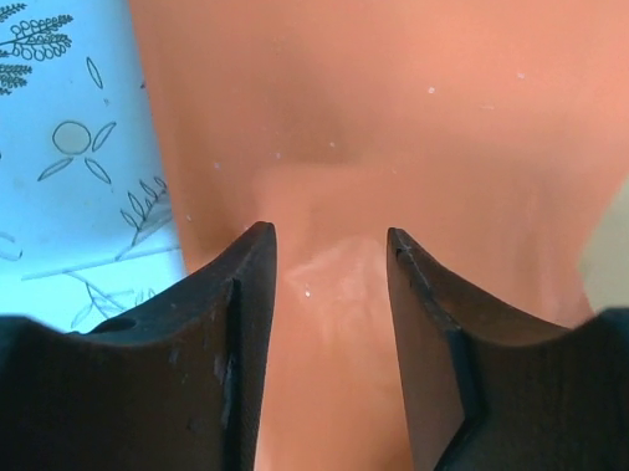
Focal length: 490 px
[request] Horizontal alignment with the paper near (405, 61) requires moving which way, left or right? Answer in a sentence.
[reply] From the hand's current position, the paper near (405, 61) is to the right.
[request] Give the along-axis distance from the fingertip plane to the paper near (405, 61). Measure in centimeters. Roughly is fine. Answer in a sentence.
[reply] Projected onto the approach axis, the distance from the fingertips to the paper near (405, 61) comes to 7 centimeters.
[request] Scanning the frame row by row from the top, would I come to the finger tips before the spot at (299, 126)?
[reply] No.
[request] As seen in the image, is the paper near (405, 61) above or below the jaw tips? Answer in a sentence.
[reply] The paper near (405, 61) appears above the jaw tips in the image.
